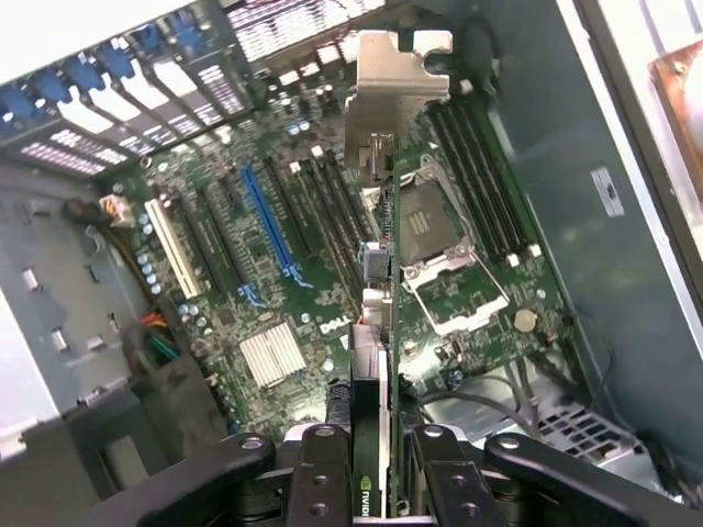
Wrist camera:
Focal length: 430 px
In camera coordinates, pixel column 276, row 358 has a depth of 36.2cm.
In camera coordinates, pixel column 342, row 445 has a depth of 10.0cm.
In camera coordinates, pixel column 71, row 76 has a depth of 24.4cm.
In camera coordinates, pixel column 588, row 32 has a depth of 22.1cm.
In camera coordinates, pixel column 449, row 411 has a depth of 38.2cm.
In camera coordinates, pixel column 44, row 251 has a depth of 26.7cm.
